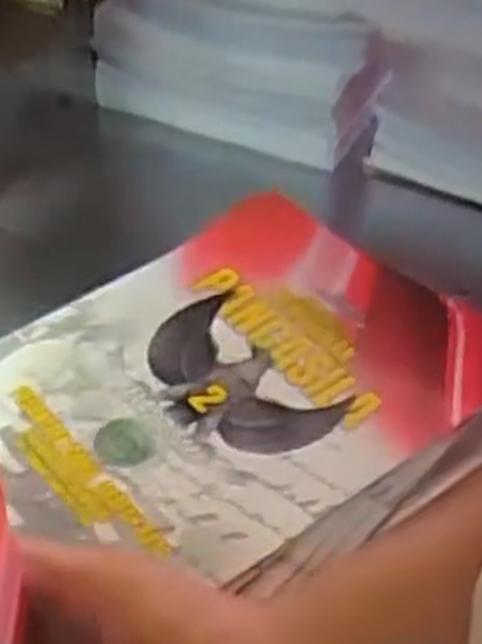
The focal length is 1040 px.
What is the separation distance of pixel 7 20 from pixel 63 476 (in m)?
0.35

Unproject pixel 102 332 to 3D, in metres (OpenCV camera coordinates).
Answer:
(-0.083, 0.007, 0.621)

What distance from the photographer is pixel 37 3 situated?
2.243 ft

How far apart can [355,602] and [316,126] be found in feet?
1.40

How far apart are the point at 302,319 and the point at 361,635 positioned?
245mm

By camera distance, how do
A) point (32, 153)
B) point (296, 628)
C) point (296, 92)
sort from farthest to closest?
1. point (32, 153)
2. point (296, 92)
3. point (296, 628)

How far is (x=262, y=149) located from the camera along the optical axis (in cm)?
80.3

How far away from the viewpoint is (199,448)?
0.57 metres

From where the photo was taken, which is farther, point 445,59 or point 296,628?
point 445,59

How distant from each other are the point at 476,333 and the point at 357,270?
8.6 cm

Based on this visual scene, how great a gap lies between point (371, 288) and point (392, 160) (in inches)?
5.75

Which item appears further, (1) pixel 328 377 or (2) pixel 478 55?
(2) pixel 478 55

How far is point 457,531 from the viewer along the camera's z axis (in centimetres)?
44.4

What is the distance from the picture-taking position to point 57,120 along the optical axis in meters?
0.84

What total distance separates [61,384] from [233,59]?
297mm

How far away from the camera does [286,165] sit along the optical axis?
800mm

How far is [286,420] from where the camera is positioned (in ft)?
1.91

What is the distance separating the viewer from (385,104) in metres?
0.74

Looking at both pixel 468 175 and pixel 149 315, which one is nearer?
pixel 149 315

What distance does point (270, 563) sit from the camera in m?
0.52

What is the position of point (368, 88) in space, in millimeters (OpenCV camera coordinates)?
(91, -166, 755)

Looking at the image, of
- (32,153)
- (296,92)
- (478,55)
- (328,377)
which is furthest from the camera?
(32,153)

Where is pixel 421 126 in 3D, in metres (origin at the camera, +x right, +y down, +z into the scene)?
(0.125, -0.135, 0.733)
